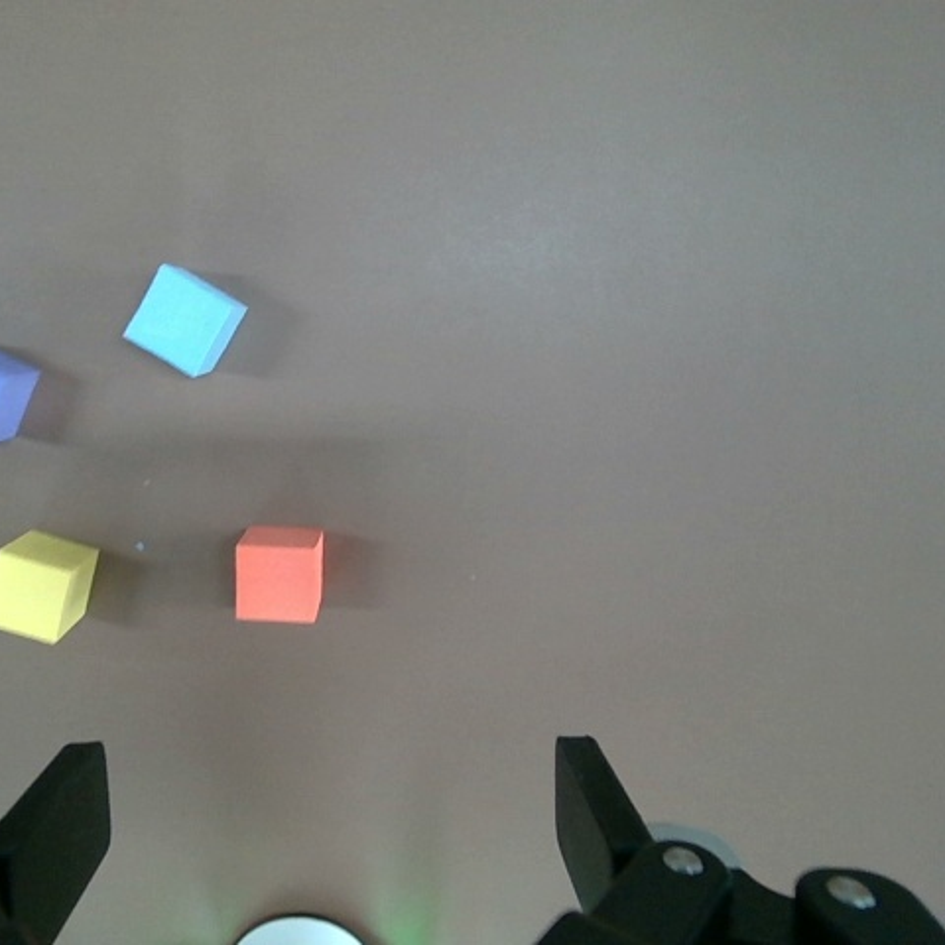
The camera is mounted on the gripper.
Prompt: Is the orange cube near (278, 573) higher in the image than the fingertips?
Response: yes

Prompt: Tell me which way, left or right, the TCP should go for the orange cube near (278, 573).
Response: left

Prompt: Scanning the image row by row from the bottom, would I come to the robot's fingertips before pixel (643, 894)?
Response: no

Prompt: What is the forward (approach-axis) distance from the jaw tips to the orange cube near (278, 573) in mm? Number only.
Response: 420

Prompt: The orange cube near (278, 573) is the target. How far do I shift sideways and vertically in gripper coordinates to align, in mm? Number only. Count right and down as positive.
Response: (-65, 65)

